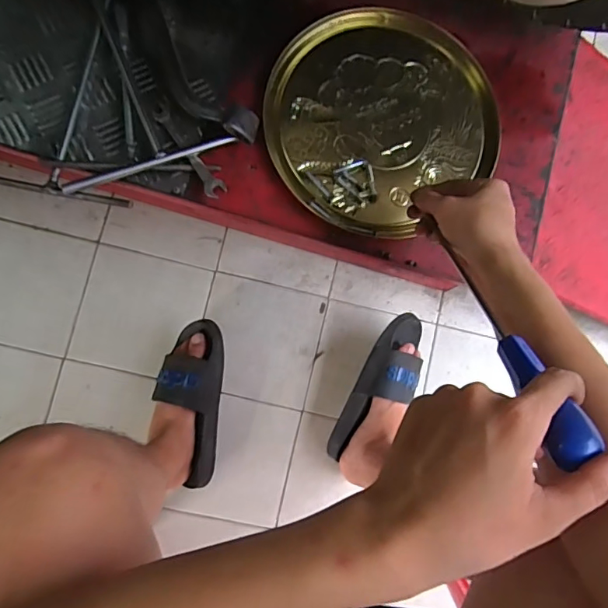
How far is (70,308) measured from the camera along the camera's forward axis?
0.833 m

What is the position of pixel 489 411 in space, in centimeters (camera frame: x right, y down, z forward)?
(9.2, 5.3, 23.6)

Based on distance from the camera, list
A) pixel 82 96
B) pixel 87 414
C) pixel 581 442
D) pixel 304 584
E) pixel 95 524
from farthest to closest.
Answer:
pixel 87 414 → pixel 82 96 → pixel 95 524 → pixel 581 442 → pixel 304 584

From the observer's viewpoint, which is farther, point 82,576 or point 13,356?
point 13,356

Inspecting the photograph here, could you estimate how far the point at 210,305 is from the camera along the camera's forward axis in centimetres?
84.8

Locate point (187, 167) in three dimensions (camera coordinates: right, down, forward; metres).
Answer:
(-0.123, -0.144, 0.534)

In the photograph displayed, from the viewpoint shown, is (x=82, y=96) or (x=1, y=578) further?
(x=82, y=96)

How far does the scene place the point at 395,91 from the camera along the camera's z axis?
0.564 m

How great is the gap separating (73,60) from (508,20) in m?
0.507

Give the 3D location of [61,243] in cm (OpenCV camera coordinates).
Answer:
(-40.8, -10.0, 85.0)

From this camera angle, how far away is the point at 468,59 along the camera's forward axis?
574mm

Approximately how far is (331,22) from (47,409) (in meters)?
0.699

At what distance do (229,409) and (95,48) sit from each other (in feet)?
1.754

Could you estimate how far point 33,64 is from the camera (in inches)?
21.61

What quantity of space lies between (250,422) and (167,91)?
51.6 cm

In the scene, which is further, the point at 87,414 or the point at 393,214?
the point at 87,414

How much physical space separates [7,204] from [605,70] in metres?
1.033

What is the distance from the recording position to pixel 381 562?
22.3 centimetres

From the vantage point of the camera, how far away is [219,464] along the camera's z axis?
31.82 inches

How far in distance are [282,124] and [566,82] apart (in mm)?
351

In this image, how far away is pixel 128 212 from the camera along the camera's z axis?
0.852m

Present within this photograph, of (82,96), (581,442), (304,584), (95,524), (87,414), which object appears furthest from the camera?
(87,414)

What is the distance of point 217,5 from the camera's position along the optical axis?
1.892 ft
